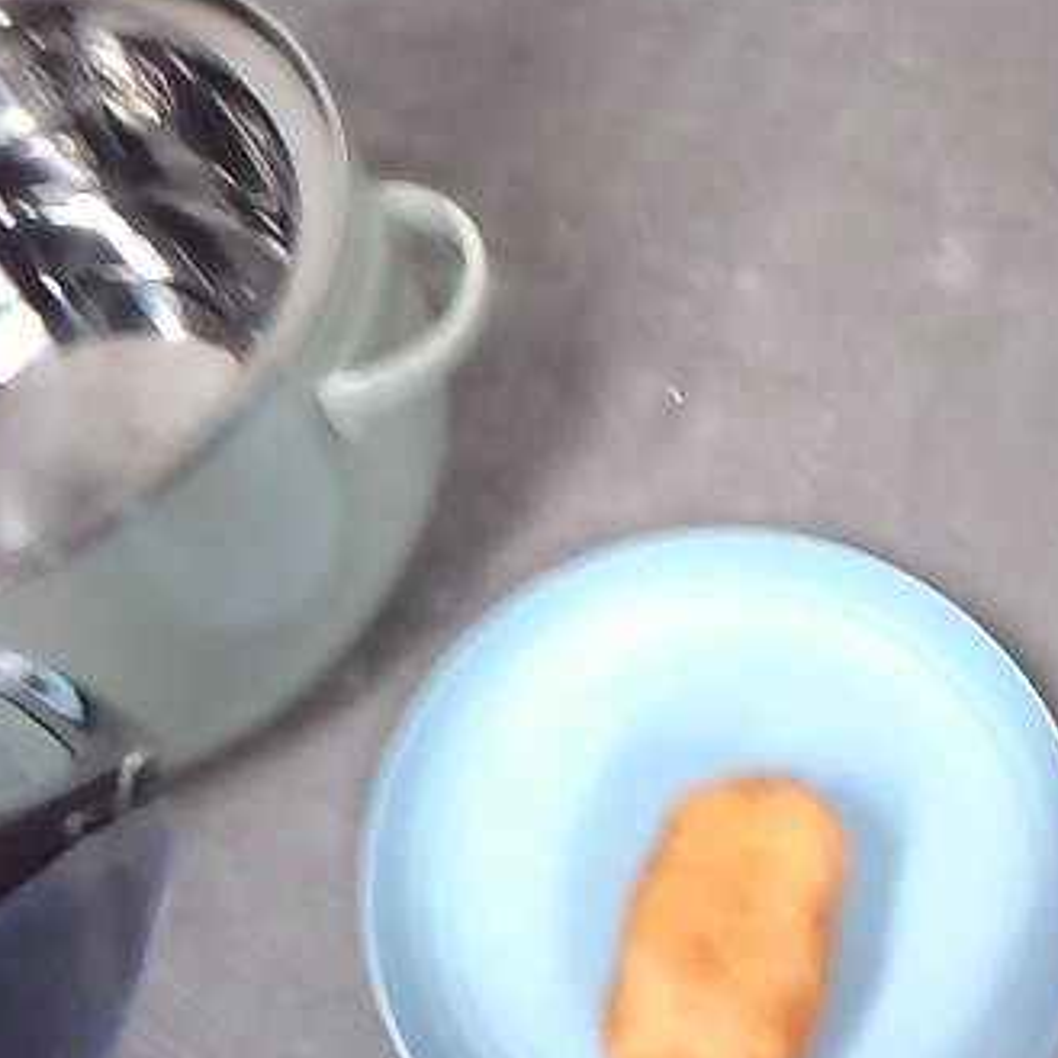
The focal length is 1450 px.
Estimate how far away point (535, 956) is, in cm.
40.5
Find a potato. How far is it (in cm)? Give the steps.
Position in the image: (718, 995)
Endpoints: (624, 932), (828, 975)
Span in the image = √((828 − 624)² + (975 − 932)²) = 208 px
Actual span ≈ 5.1 cm
Distance from the camera = focal length × actual span ÷ span in the image = 1450 × 5.1 ÷ 208 = 35.6 cm
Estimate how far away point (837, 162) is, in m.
0.553
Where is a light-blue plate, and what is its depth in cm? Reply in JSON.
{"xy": [670, 664], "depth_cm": 44.5}
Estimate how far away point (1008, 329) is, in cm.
50.6
